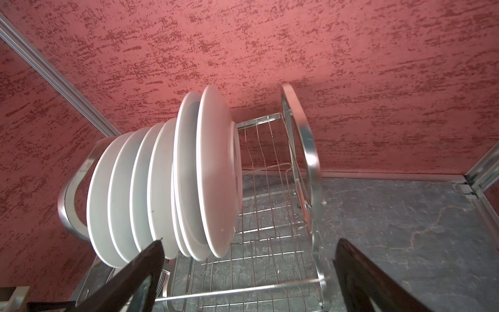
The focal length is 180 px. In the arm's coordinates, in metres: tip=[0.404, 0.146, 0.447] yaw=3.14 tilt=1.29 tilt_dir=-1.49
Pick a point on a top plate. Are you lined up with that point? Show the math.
Top plate: at (184, 143)
Going straight down, the gripper lands: below the image
Offset right in the image ≈ -0.058 m
Offset up in the image ≈ 0.090 m
Image right, in the arm's axes = (cos(yaw), sin(yaw)) = (cos(3.14), sin(3.14)) = (-1.000, 0.002)
Image up, in the arm's axes = (-sin(yaw), cos(yaw)) = (-0.002, -1.000)
Move = offset right × image right + offset up × image up = -0.058 × (-1.000, 0.002) + 0.090 × (-0.002, -1.000) = (0.058, -0.090) m
New position = tip + move = (0.404, 0.146) + (0.058, -0.090) = (0.462, 0.056) m
Distance to move = √(0.058² + (-0.090)²) = 0.107 m
Lined up (within 0.02 m)? 0.107 ≥ 0.02, so no
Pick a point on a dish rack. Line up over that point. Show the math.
Dish rack: at (271, 274)
Going straight down, the gripper lands: below the image
Offset right in the image ≈ -0.061 m
Offset up in the image ≈ 0.096 m
Image right, in the arm's axes = (cos(yaw), sin(yaw)) = (cos(3.14), sin(3.14)) = (-1.000, 0.002)
Image up, in the arm's axes = (-sin(yaw), cos(yaw)) = (-0.002, -1.000)
Move = offset right × image right + offset up × image up = -0.061 × (-1.000, 0.002) + 0.096 × (-0.002, -1.000) = (0.061, -0.096) m
New position = tip + move = (0.404, 0.146) + (0.061, -0.096) = (0.465, 0.050) m
Distance to move = √(0.061² + (-0.096)²) = 0.114 m
Lined up before moving (within 0.02 m)? 0.114 ≥ 0.02, so no
